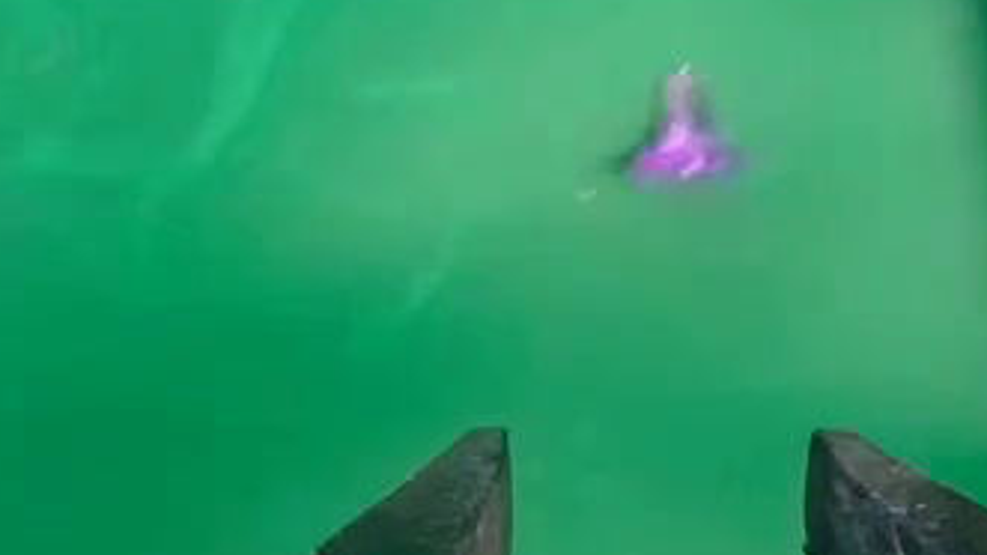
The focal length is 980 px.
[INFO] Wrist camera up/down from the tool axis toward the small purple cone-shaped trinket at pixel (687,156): up
